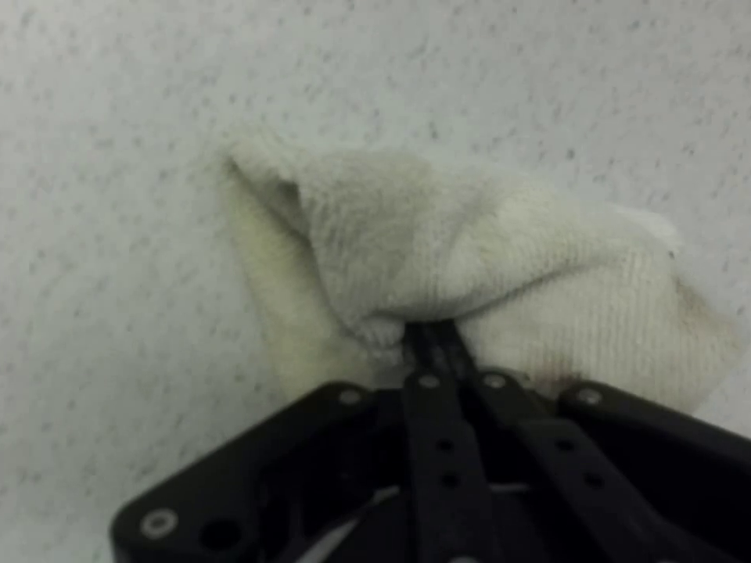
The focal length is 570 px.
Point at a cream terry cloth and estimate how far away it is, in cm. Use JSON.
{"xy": [388, 239], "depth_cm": 14.4}
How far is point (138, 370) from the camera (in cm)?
15.5
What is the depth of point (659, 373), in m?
0.153
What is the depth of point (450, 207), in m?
0.144
